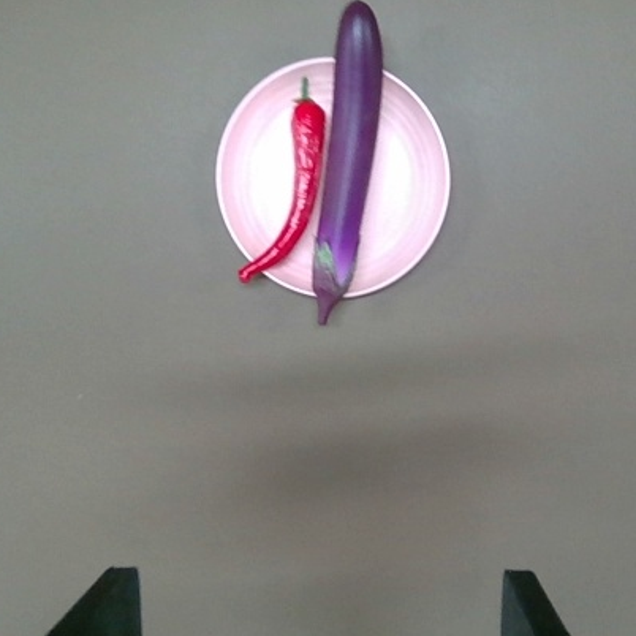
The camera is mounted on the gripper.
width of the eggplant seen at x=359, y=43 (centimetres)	4
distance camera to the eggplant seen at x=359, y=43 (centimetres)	47
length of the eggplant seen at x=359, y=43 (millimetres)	237
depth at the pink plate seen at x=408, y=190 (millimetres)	535
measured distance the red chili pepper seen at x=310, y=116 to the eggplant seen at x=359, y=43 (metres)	0.07
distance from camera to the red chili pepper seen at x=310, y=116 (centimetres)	51
